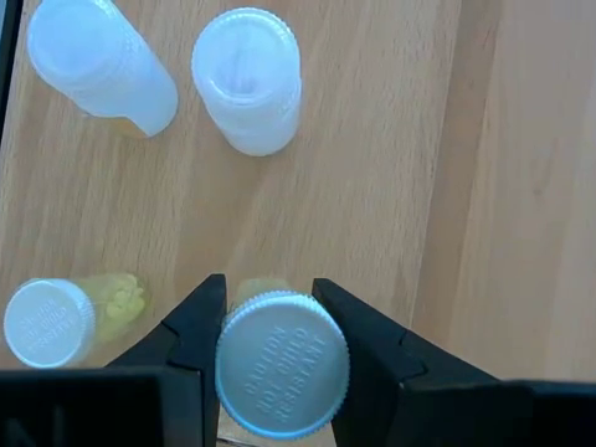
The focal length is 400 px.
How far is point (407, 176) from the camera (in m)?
0.17
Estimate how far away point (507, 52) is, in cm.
20.3
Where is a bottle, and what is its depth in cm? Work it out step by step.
Location: (92, 56)
Edge pixels: (68, 96), (138, 34)
Size in pixels = sqrt((138 - 68)^2 + (96 - 34)^2) = 94 px
Actual size: about 3.1 cm
Distance from the camera = focal length * actual size / size in pixels = 400 * 3.1 / 94 = 13.2 cm
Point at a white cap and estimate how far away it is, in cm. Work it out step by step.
Location: (49, 318)
Edge pixels: (4, 324), (94, 324)
Size in pixels = 94 - 4 = 90 px
Actual size: about 2.6 cm
Distance from the camera = focal length * actual size / size in pixels = 400 * 2.6 / 90 = 11.6 cm
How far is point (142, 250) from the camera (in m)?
0.18
